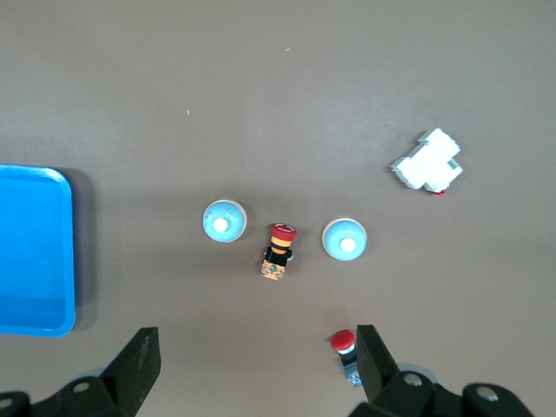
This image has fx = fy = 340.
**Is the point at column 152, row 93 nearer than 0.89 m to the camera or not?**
yes

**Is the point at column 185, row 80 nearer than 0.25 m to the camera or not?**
no

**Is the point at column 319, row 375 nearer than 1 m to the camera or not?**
yes

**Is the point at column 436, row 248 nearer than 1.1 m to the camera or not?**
yes

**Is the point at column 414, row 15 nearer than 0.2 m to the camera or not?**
no

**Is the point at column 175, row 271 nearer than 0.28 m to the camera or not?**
no

